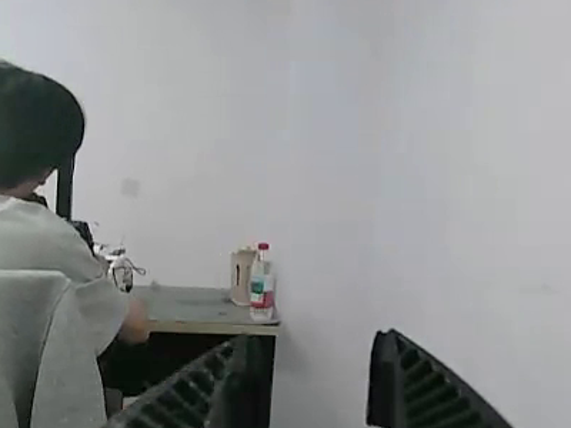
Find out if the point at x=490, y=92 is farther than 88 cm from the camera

Yes

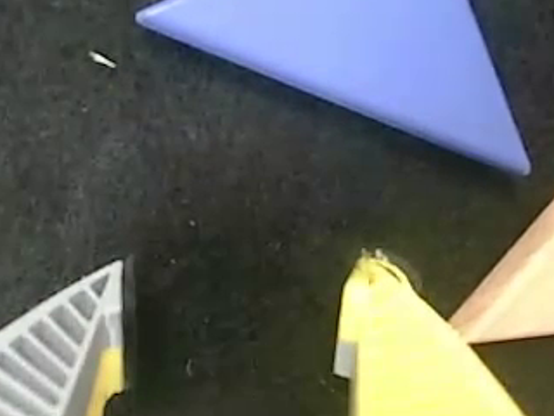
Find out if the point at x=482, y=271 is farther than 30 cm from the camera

No

